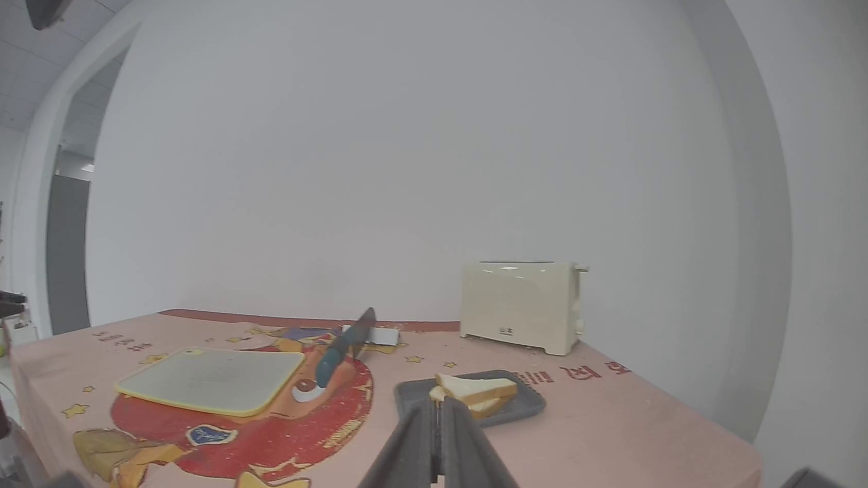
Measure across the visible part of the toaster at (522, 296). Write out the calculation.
Physical size ~ 15.3 cm
Edge pixels: (520, 344), (525, 261)
Size in pixels = sqrt((525 - 520)**2 + (344 - 261)**2) = 83 px
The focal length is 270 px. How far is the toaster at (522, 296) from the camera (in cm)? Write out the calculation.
Depth = focal length * physical size / size in pixels = 270 * 15.3 / 83 = 49.8 cm
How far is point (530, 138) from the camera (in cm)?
67.2
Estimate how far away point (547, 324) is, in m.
0.441
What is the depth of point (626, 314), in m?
0.688
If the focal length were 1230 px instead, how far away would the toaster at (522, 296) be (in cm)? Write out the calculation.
Depth = focal length * physical size / size in pixels = 1230 * 15.3 / 83 = 226.7 cm
